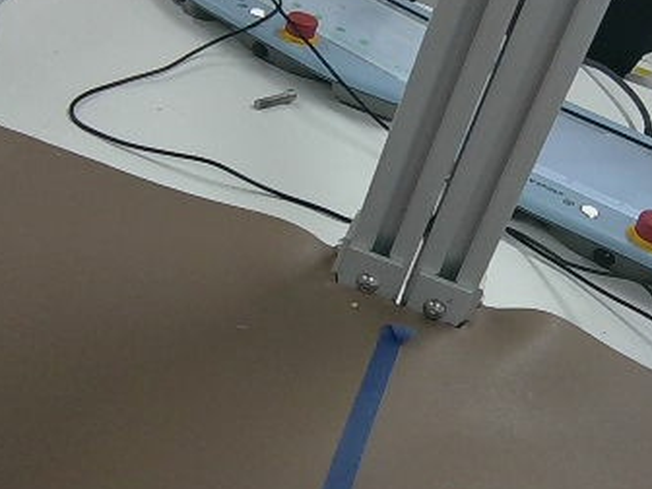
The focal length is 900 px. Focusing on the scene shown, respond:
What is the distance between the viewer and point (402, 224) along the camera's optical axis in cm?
39.8

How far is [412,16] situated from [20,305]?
66.9 cm

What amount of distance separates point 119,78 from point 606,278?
0.42m

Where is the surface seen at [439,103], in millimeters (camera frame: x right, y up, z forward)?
(47, 58, 365)

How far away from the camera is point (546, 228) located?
72.9 centimetres

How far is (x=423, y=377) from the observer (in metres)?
0.39

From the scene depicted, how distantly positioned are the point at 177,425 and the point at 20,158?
6.87 inches

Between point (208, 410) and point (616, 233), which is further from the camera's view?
point (616, 233)

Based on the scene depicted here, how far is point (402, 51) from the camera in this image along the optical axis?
2.843 ft

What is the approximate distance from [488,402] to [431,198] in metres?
0.09

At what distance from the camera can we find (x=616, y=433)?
1.302 ft

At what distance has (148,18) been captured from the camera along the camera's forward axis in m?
0.85

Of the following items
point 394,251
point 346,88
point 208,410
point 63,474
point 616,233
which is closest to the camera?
point 63,474

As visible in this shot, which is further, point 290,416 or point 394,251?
point 394,251

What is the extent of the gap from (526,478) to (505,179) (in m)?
0.12

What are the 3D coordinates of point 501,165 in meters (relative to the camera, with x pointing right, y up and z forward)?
(0.074, 0.033, 0.375)

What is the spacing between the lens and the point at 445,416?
1.239 ft

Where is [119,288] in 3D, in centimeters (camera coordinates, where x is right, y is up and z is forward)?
(-8.6, -1.8, 39.1)

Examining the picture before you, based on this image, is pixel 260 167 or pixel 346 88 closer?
pixel 260 167

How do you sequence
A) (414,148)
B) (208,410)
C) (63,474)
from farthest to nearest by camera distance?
(414,148) > (208,410) > (63,474)

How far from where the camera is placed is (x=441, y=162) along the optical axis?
37.6cm

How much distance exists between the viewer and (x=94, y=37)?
0.79 m

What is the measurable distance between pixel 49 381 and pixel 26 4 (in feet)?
1.82
